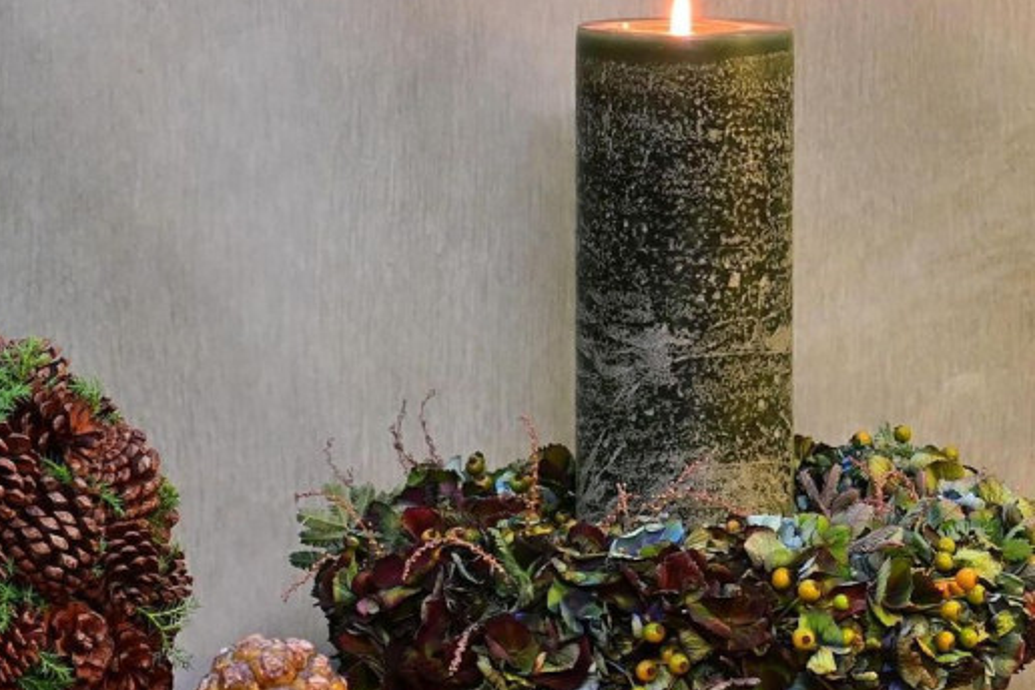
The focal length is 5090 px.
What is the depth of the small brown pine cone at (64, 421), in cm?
234.0
